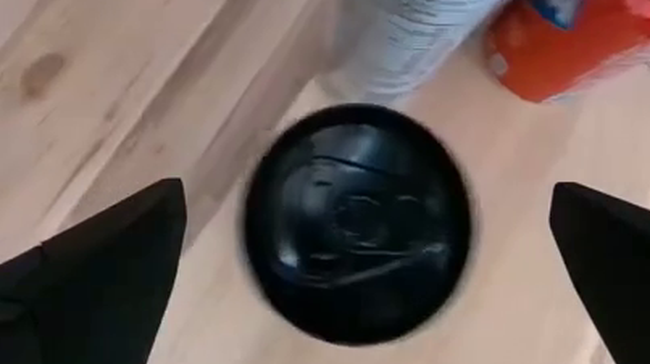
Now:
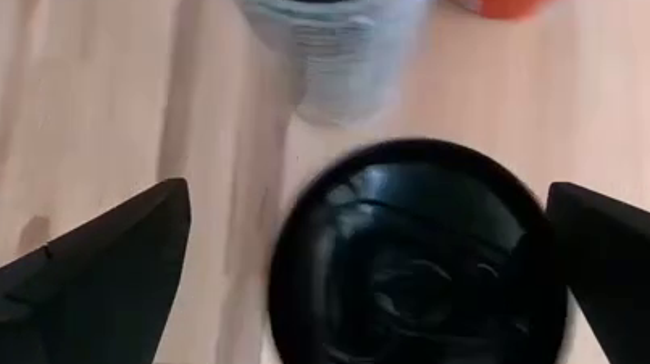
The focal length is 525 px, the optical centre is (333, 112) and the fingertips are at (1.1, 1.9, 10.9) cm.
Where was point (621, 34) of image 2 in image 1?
[602, 154]
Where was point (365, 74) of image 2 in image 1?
[406, 51]
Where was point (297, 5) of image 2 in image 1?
out of view
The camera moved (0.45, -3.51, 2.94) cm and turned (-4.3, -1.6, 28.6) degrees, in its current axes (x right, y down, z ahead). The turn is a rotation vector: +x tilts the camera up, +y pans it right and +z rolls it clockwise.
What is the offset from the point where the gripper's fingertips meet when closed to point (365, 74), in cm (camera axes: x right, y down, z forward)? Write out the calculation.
In image 1: (406, 51)
Lens distortion: small
Corrected for the turn = (406, 51) rotated by (4.3, 1.6, -28.6) degrees = (373, -20)
Parallax in y = -20 − 74 = -94 px
Pixels from centre = -20 − 112 = -132 px
Depth = (focal length × move down − pixels from centre × move ahead) / parallax = (525 × (-3.51) − (-132) × 2.94) / (-94) = (-1842.75 − (-388.08)) / (-94) = -1454.67 / (-94) = 15.5 cm
Right of the camera = (x − centre x) × depth / focal length = (365 − 333) × 15.5 / 525 = 0.9 cm
Down from the camera = (y − centre y) × depth / focal length = (74 − 112) × 15.5 / 525 = -1.1 cm
Offset = (right, down, depth) − fingertips = (0.9, -1.1, 15.5) − (1.1, 1.9, 10.9) = (-0.2, -3.0, 4.6) cm
Would the fingertips close on that exact spot? no
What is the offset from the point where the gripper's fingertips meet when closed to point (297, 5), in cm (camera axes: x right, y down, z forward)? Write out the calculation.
In image 1: out of view, so can't triangulate
Estimated depth ≈ 10.7 cm
Right of the camera = (x − centre x) × depth / focal length = (297 − 333) × 10.7 / 525 = -0.7 cm
Down from the camera = (y − centre y) × depth / focal length = (5 − 112) × 10.7 / 525 = -2.2 cm
Offset = (right, down, depth) − fingertips = (-0.7, -2.2, 10.7) − (1.1, 1.9, 10.9) = (-1.8, -4.1, -0.2) cm
Would the fingertips close on that exact spot? no
